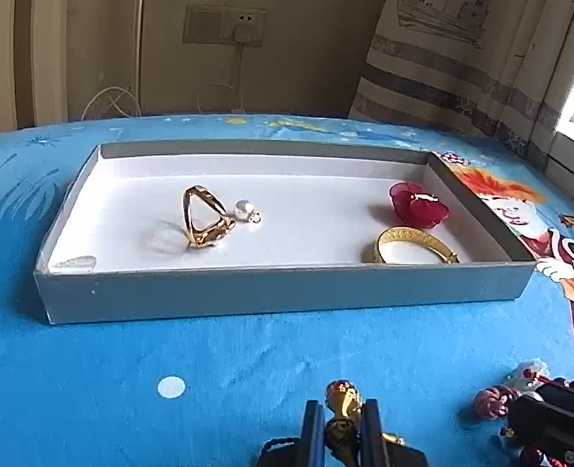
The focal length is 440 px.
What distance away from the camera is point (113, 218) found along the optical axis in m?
0.287

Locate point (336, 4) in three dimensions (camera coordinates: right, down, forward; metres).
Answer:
(0.094, -0.528, 0.897)

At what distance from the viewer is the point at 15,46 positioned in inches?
29.69

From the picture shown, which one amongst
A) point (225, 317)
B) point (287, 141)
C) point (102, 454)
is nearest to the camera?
point (102, 454)

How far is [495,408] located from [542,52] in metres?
0.505

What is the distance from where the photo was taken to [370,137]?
485 mm

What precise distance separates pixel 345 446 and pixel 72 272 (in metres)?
0.148

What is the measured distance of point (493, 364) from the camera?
0.693 ft

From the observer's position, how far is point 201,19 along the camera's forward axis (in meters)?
0.862

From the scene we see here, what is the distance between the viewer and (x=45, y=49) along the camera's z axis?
2.451 ft

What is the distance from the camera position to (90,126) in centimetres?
42.5

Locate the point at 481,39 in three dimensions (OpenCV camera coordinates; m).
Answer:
(0.321, -0.351, 0.654)

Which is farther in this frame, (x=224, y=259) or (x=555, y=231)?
(x=555, y=231)

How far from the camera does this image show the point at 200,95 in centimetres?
95.3

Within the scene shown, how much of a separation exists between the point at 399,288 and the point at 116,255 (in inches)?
6.63

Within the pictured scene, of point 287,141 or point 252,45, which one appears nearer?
point 287,141

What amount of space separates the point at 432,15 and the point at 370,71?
16.1 centimetres

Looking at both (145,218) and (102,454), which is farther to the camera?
(145,218)

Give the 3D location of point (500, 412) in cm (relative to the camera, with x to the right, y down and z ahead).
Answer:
(9.8, 8.1, 17.1)

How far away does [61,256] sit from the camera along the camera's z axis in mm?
223

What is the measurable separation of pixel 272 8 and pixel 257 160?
68.4 cm

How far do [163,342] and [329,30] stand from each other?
0.907 metres

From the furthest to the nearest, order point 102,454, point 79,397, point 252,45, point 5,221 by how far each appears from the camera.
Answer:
point 252,45 → point 5,221 → point 79,397 → point 102,454
